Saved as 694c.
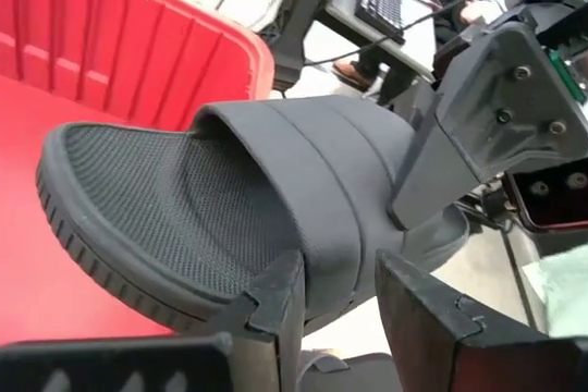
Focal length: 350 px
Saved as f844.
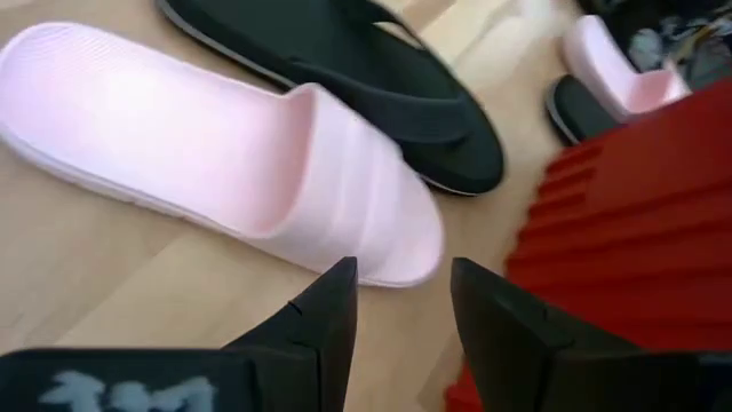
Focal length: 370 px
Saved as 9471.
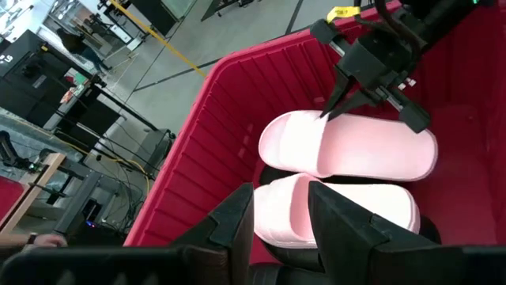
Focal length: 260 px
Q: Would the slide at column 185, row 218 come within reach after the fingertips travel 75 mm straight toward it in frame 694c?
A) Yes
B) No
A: A)
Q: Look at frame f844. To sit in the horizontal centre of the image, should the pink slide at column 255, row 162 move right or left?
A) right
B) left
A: A)
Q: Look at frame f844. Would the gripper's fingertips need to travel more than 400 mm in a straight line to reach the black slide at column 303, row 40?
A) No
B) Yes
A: A)
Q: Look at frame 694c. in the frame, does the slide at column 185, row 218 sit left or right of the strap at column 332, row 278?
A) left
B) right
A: A)
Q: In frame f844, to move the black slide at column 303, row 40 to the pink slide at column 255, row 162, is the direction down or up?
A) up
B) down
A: B)
